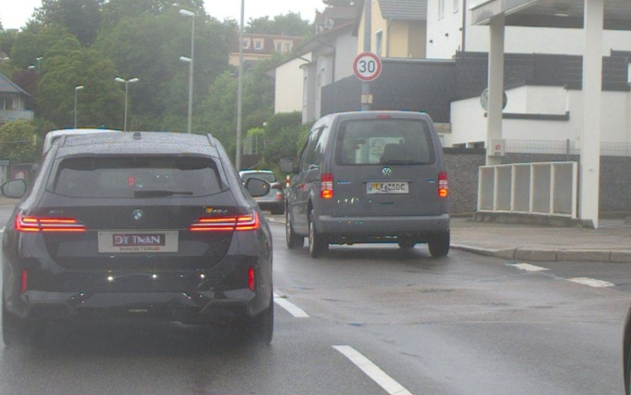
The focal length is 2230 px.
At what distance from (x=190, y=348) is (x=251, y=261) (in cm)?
68

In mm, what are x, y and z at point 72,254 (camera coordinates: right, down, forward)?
(-1561, 367, 14275)

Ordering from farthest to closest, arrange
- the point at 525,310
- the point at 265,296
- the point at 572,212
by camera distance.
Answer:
the point at 572,212
the point at 525,310
the point at 265,296

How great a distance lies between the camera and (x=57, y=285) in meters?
14.2

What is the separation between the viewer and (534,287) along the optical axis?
21.8m

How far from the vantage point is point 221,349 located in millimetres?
14439

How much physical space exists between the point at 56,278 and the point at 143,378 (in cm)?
85

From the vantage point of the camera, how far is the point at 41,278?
14394 mm

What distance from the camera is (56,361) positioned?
14.6 meters

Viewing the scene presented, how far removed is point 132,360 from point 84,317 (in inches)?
16.8

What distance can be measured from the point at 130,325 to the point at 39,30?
198cm

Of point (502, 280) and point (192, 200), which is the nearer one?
point (192, 200)

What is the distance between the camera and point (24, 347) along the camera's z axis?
14314 mm

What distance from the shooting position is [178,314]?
46.9 feet

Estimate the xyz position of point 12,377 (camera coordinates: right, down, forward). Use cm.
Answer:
(-193, 114, 1413)

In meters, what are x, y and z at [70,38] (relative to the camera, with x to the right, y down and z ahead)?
(-1.58, -1.01, 14.28)

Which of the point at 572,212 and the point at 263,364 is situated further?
the point at 572,212

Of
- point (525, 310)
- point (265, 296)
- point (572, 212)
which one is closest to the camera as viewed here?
point (265, 296)

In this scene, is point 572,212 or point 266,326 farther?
point 572,212

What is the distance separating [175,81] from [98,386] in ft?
6.56

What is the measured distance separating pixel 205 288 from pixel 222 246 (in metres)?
0.31

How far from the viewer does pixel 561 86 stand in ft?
196

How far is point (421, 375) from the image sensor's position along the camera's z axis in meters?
14.1
